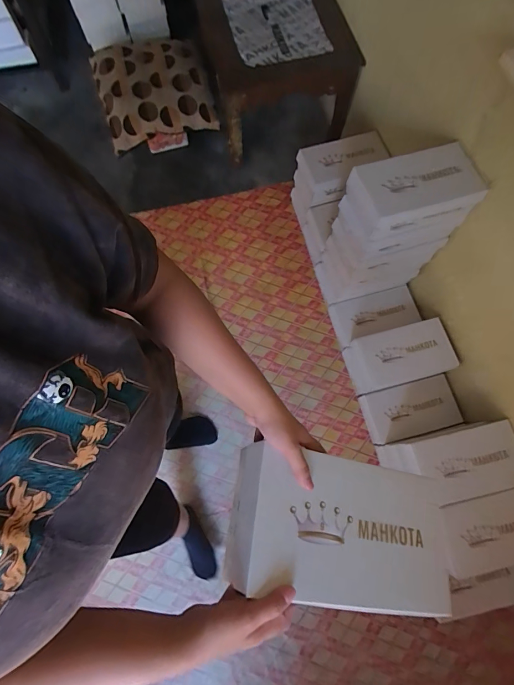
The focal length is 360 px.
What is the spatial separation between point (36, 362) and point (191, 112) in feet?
4.49

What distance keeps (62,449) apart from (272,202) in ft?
4.71

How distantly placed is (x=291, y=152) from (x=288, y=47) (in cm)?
38.2

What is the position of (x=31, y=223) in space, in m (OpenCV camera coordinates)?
(-0.121, -0.064, 0.195)

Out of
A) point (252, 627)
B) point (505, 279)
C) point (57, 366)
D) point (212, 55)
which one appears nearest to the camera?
point (57, 366)

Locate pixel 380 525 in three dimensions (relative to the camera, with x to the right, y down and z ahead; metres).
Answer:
(0.159, 0.236, 0.467)

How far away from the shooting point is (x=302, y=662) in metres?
1.05

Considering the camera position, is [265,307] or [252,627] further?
[265,307]

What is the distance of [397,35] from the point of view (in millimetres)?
1050

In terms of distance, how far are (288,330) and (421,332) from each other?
0.45 meters

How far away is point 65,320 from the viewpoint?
0.21 m

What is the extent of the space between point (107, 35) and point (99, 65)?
208 mm

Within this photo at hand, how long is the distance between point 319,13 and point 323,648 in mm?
2008

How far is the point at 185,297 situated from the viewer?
0.42m

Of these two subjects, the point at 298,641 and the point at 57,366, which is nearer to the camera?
the point at 57,366

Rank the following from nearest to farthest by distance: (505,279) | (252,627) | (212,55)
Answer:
1. (252,627)
2. (505,279)
3. (212,55)

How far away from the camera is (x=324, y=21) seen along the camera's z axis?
1210 millimetres

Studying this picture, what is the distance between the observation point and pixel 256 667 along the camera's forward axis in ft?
3.47

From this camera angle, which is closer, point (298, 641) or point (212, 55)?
point (298, 641)

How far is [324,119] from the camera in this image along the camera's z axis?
1.43 m

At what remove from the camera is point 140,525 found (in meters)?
0.70

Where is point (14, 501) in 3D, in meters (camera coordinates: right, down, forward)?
(-0.139, 0.091, 0.208)

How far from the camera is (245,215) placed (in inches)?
58.57
